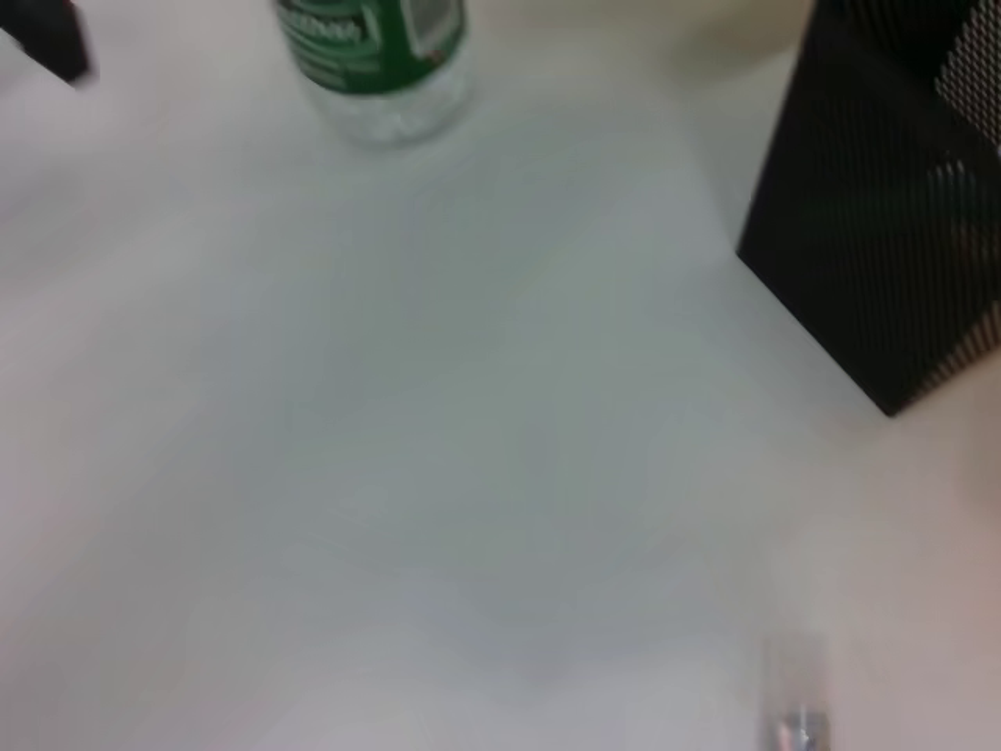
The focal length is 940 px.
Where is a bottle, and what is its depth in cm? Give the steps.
Location: (383, 66)
Edge pixels: (302, 71), (468, 71)
Span in the image = 468 - 302 = 166 px
Real span: about 5.5 cm
Distance from the camera = focal length * real span / span in the image = 940 * 5.5 / 166 = 31.1 cm
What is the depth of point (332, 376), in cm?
30.2
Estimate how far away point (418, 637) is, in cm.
26.6
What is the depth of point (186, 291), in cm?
31.9
